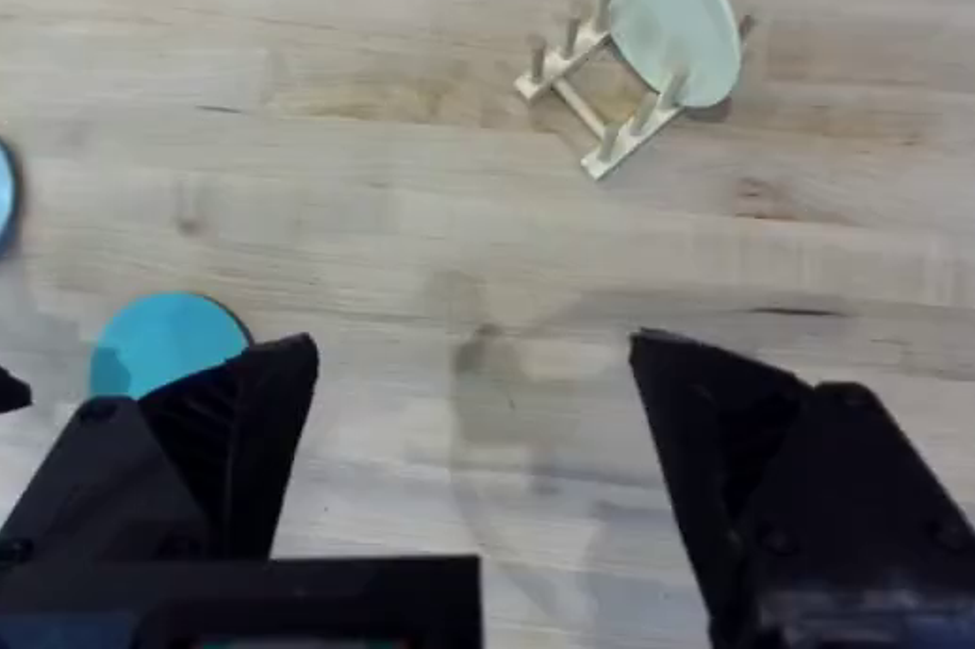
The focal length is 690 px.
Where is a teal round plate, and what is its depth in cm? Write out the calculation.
Position in the image: (172, 334)
Edges: (91, 367), (229, 311)
Size in pixels = √((229 - 91)² + (367 - 311)²) = 149 px
True size ≈ 10.5 cm
Distance from the camera = focal length · true size / size in pixels = 690 · 10.5 / 149 = 48.6 cm
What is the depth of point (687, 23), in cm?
37.8
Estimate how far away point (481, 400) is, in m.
0.453
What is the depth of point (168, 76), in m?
0.483
